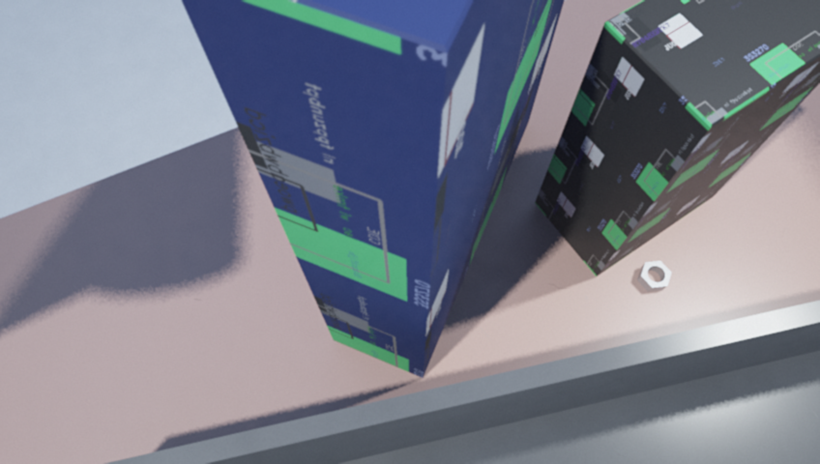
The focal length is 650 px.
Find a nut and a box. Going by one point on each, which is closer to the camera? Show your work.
Nut: at (658, 269), depth: about 39.8 cm
Box: at (673, 115), depth: about 26.1 cm
Compare the depths: 26.1 < 39.8
Closer to the camera: box
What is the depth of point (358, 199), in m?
0.18
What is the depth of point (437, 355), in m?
0.38
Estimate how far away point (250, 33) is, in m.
0.13
